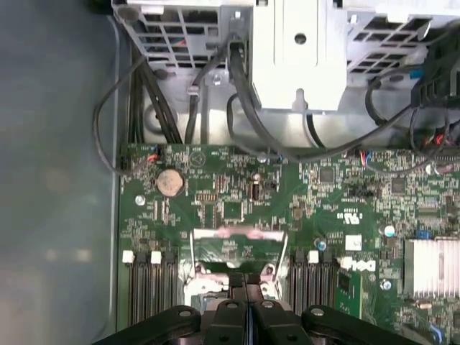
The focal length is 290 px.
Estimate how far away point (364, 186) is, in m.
0.23
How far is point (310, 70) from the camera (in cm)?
14.3
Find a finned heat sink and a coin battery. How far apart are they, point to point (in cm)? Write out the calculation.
Finned heat sink: pixel (431, 267), depth ≈ 21.6 cm
Coin battery: pixel (170, 182), depth ≈ 21.7 cm
Difference across the image ≈ 20.9 cm
Depth difference = 21.7 - 21.6 = 0.1 cm
Straight-line distance = sqrt(difference across the image^2 + depth difference^2) = sqrt(20.9^2 + 0.1^2) = 20.9 cm
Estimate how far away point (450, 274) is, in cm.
21.6
